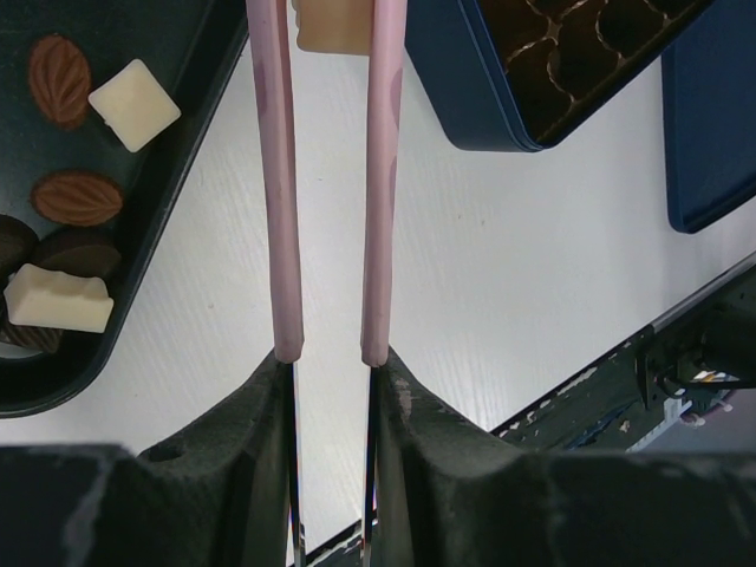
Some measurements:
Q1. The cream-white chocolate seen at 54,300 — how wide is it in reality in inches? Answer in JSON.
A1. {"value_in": 0.9}

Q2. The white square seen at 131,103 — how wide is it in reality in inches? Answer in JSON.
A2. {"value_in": 1.0}

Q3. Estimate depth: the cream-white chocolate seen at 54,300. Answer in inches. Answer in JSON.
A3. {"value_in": 7.7}

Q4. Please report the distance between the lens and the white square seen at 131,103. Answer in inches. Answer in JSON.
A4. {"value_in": 8.2}

